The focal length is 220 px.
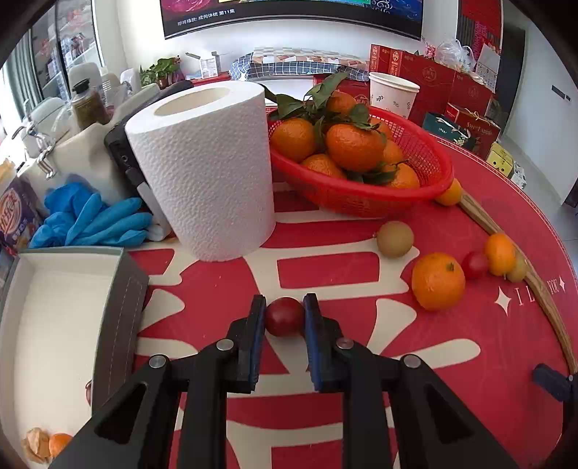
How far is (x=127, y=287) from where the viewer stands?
10.3 centimetres

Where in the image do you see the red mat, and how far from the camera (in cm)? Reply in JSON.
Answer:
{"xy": [393, 344], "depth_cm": 10.9}

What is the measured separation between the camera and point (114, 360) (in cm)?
7.8

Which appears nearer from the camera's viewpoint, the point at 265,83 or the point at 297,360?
the point at 297,360

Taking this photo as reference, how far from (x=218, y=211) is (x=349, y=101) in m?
0.125

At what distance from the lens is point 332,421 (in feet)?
0.273

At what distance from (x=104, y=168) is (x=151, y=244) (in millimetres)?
80

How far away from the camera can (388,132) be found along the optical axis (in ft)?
0.617

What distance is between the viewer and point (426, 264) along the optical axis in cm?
11.5

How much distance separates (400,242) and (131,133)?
0.527 feet

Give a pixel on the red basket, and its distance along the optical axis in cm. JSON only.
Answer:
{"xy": [361, 191], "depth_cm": 11.4}

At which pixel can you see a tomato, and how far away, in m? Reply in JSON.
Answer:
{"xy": [284, 317], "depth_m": 0.102}

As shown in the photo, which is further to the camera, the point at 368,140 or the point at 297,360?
the point at 368,140

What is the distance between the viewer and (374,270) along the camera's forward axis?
0.140m

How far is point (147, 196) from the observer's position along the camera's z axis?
0.418ft

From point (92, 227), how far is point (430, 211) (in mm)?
293

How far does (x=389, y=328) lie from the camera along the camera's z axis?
115mm

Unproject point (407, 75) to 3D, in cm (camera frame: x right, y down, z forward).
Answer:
(64.5, -87.6, 86.3)

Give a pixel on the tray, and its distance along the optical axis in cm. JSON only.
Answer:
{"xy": [118, 307], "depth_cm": 9.2}

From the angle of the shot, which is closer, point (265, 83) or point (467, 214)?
point (467, 214)

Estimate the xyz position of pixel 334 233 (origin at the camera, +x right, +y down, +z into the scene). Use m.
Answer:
(0.033, -0.001, 0.160)
